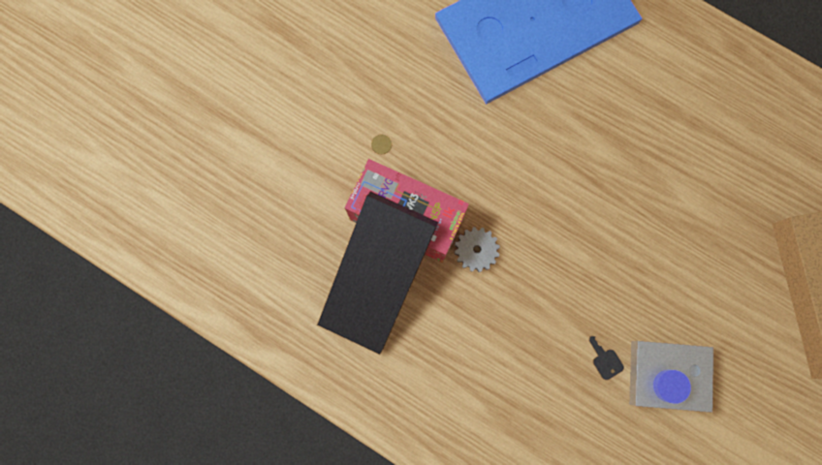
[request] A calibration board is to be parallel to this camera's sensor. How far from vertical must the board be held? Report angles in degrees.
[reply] 81
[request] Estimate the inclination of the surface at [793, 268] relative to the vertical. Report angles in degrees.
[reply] 0
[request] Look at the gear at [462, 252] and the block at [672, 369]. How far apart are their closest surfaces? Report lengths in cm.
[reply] 16
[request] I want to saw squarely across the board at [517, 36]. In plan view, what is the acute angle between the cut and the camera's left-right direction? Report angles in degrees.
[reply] 61
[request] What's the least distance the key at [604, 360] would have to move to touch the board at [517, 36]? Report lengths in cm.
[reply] 27
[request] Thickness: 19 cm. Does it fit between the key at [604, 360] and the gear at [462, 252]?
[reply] no
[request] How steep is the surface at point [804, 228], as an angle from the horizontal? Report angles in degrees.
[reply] 0
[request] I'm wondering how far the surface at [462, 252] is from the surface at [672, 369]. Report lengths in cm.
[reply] 23
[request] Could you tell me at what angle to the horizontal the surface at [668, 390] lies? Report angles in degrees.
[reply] 0
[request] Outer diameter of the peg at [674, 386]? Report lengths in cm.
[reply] 3
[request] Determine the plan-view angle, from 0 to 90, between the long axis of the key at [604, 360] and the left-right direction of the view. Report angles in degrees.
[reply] 60
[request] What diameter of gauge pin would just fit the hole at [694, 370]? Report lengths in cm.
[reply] 1
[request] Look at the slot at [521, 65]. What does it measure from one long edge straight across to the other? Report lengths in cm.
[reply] 1
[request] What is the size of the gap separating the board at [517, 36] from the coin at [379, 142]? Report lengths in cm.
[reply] 11
